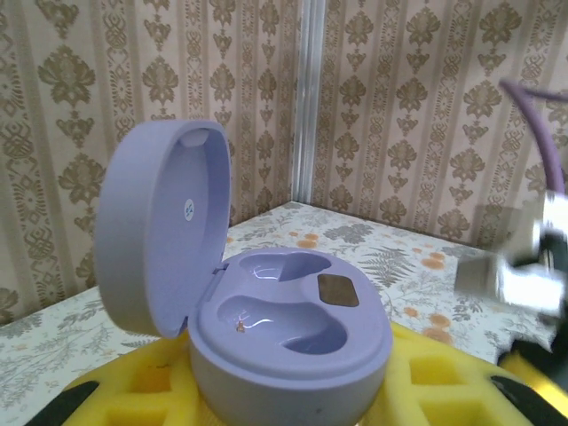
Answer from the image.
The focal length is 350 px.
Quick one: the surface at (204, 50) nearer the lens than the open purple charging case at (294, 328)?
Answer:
no
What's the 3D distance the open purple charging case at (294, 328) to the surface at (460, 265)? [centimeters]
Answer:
16.6 cm
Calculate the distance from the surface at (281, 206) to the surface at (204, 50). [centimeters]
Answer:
41.7 cm
